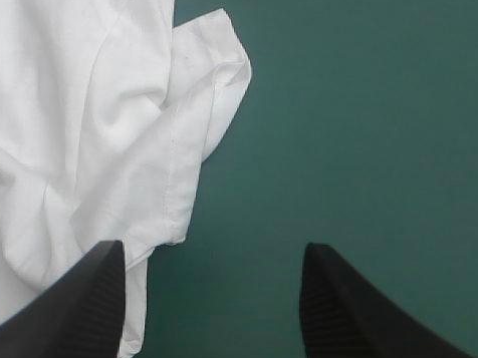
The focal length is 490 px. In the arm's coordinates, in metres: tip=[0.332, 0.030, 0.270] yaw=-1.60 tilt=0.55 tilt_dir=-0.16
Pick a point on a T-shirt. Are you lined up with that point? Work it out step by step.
T-shirt: at (9, 79)
Where the gripper would land: (182, 254)
Offset right in the image: about -0.105 m
Offset up in the image: about 0.099 m
Image right, in the arm's axes = (cos(yaw), sin(yaw)) = (cos(-1.60), sin(-1.60)) = (-0.029, -1.000)
Image up, in the arm's axes = (-sin(yaw), cos(yaw)) = (1.000, -0.029)
Move = offset right * image right + offset up * image up = -0.105 * (-0.029, -1.000) + 0.099 * (1.000, -0.029) = (0.102, 0.102) m
Goal = tip + move = (0.332, 0.030) + (0.102, 0.102) = (0.434, 0.132) m
Length of the move = sqrt(0.102^2 + 0.102^2) = 0.144 m
Lined up (within 0.02 m)? 0.144 >= 0.02, so no
